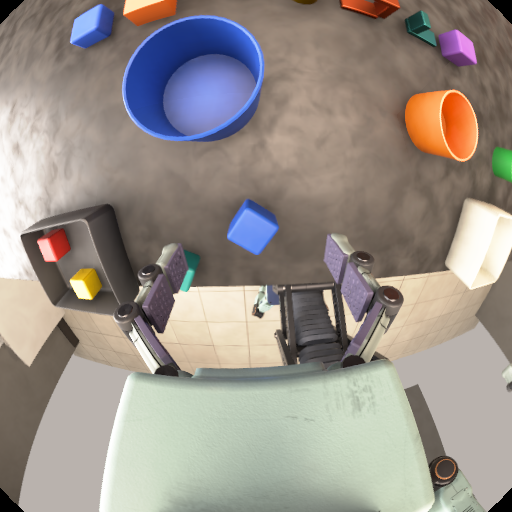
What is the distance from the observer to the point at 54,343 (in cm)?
145.5

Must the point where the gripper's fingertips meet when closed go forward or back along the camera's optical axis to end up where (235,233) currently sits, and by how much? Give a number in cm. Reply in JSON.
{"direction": "forward", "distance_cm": 5.3}

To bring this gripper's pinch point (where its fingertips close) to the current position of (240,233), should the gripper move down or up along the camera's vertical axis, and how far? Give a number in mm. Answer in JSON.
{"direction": "up", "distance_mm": 20}

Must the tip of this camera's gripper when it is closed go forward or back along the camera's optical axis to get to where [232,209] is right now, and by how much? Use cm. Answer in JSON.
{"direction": "forward", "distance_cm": 8.0}

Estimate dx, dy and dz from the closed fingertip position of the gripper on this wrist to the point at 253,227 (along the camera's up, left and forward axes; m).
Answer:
(0.025, 0.002, 0.051)

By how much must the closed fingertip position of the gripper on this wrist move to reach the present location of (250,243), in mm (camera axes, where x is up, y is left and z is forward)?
(11, 5, 59)

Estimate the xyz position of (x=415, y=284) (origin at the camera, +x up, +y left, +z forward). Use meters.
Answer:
(-0.255, -1.429, 1.472)

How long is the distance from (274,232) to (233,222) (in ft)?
0.14

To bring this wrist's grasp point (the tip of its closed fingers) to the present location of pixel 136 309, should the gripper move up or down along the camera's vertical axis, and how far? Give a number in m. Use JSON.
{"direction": "down", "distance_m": 0.026}

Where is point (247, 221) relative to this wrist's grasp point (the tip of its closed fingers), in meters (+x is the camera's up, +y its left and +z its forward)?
(0.030, 0.007, 0.048)

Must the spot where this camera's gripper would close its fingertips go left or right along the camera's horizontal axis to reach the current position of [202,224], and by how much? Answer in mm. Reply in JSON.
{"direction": "left", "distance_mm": 60}

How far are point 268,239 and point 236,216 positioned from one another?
4.1 centimetres

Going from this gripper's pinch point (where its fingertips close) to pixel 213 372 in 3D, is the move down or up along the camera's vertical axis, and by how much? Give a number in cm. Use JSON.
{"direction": "down", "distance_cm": 3.4}

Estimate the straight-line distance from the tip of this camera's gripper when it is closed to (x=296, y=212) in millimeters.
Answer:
105

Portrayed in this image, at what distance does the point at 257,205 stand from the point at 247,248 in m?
0.04

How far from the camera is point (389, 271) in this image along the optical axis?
0.880 ft

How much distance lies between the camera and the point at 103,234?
7.49 inches

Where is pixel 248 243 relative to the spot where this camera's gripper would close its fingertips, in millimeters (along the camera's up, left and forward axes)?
(11, 7, 59)

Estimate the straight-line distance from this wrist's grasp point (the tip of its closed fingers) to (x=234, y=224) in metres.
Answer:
0.06

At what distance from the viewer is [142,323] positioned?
79mm
